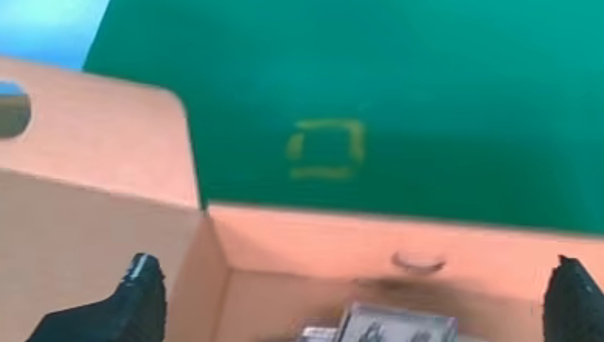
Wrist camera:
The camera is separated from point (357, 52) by 39.2 centimeters.
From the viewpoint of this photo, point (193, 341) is 28.3 centimeters away.
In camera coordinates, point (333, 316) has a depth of 30.5 centimeters.
